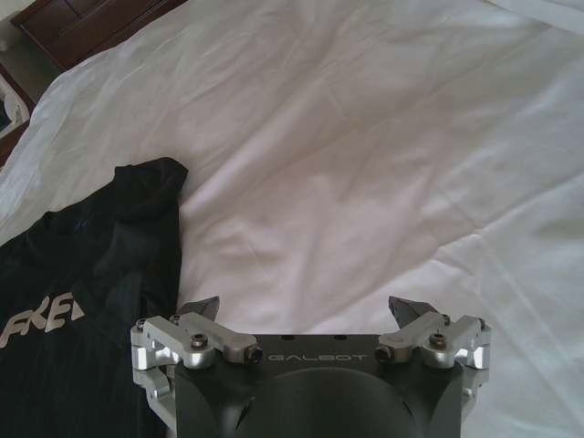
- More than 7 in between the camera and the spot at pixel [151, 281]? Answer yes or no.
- Yes
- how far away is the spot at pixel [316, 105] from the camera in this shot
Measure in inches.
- Close to 18.0 in.
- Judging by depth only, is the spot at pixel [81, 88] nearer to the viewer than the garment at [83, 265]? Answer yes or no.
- No
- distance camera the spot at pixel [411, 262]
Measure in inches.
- The spot at pixel [411, 262] sits about 10.5 in away.
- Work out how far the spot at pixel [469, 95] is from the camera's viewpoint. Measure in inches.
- It's about 13.2 in away.
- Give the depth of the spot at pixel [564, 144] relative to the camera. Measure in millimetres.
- The depth is 258 mm.
